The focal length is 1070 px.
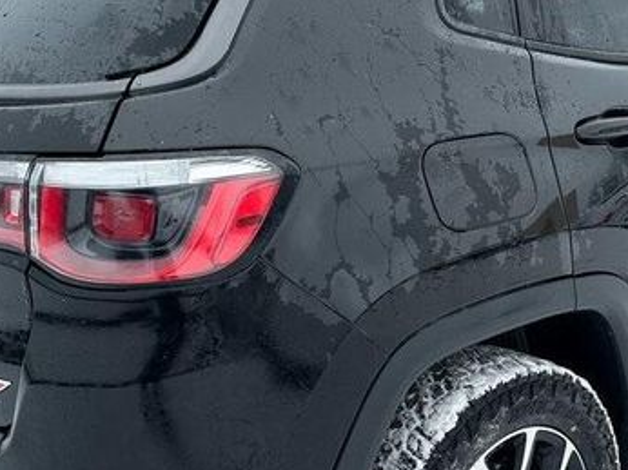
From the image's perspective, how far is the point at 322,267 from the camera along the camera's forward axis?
68.3 inches

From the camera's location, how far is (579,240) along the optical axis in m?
2.11

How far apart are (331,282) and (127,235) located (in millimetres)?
329

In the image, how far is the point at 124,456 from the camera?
67.1 inches

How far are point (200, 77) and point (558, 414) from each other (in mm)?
995

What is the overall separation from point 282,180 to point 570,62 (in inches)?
31.1

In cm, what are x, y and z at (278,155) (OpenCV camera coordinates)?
(-5, -13, 171)

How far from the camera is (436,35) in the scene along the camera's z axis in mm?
1972

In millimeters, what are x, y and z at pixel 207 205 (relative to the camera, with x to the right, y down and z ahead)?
(-161, -45, 1668)

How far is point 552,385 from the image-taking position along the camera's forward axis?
210cm

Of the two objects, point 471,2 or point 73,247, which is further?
point 471,2

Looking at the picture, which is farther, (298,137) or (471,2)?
(471,2)

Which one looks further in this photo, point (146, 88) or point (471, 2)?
point (471, 2)

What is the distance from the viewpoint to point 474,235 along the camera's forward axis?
1917 millimetres

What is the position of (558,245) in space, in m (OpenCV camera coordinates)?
(0.48, 0.02, 2.07)

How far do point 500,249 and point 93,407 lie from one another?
30.2 inches

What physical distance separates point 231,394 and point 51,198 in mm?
406

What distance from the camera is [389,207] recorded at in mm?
1807

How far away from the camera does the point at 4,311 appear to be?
1.75 meters

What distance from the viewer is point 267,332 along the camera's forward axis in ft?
5.58

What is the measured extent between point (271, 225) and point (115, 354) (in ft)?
1.01
